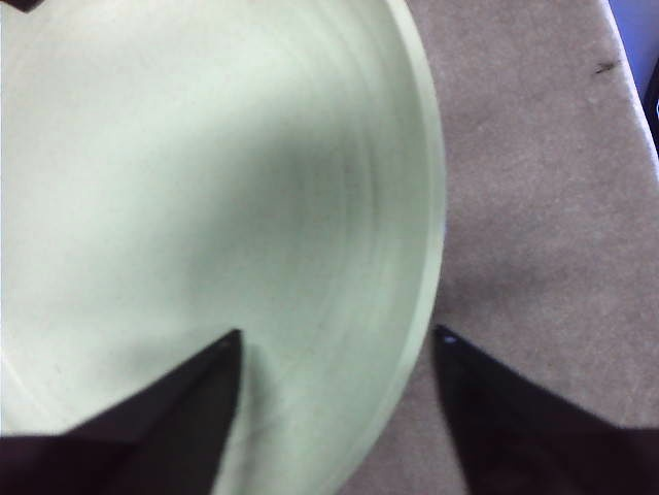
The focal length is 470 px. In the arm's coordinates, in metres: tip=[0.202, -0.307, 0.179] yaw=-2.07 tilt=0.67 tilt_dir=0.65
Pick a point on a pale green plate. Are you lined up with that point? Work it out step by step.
Pale green plate: at (222, 165)
Going straight down, the gripper lands at: (341, 360)
Gap right in the image ≈ -0.039 m
Gap up in the image ≈ 0.054 m
Image right, in the arm's axes = (cos(yaw), sin(yaw)) = (cos(-2.07), sin(-2.07)) = (-0.479, -0.878)
Image up, in the arm's axes = (-sin(yaw), cos(yaw)) = (0.878, -0.479)
Move = gap right × image right + gap up × image up = -0.039 × (-0.479, -0.878) + 0.054 × (0.878, -0.479) = (0.066, 0.008) m
New position = tip + move = (0.202, -0.307) + (0.066, 0.008) = (0.268, -0.299) m
Distance to move = √(0.066² + 0.008²) = 0.066 m
Lined up (within 0.02 m)? 0.066 ≥ 0.02, so no
